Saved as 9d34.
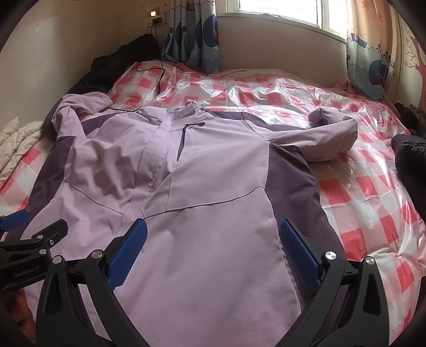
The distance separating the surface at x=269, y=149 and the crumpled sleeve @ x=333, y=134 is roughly 14.3cm.
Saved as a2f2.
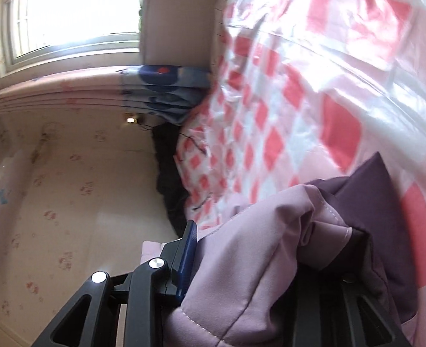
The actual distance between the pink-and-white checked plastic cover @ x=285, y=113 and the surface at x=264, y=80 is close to 14.0cm.
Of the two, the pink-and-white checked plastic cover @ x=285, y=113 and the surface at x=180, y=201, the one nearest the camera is the pink-and-white checked plastic cover @ x=285, y=113.
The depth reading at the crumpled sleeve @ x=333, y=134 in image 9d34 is 24.1cm.
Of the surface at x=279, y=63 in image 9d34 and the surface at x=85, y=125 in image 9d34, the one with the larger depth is the surface at x=279, y=63 in image 9d34.
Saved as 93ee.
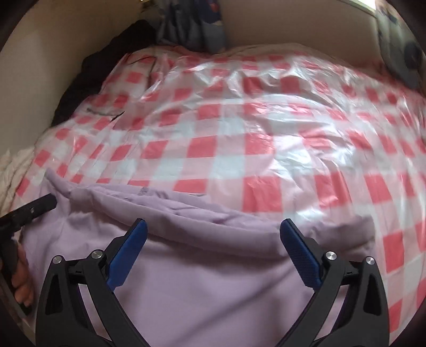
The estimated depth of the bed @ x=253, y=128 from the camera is 37.5cm.
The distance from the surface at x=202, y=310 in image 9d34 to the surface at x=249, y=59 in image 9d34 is 110.4cm.
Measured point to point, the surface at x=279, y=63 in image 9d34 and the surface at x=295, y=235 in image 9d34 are 107.6cm apart.
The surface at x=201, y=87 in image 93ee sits 51.8cm from the camera.
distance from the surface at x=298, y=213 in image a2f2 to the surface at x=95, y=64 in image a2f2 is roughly 144.5cm
